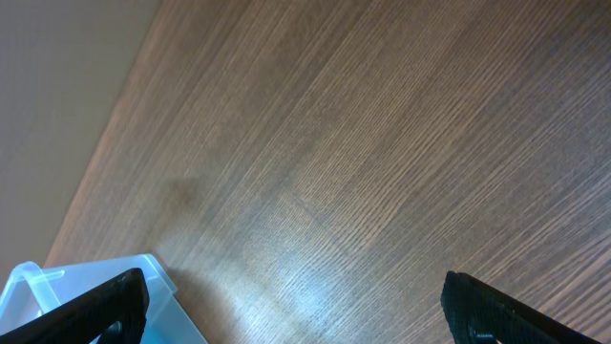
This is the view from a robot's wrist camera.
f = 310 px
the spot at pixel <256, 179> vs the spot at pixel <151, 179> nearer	The spot at pixel <256, 179>
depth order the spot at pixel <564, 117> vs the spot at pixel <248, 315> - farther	The spot at pixel <248, 315>
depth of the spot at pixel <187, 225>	37.9 centimetres
